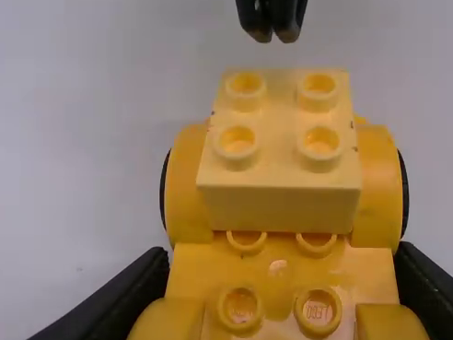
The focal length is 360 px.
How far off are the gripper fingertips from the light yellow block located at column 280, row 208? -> 1.1 inches
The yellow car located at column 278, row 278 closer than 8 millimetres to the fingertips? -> No
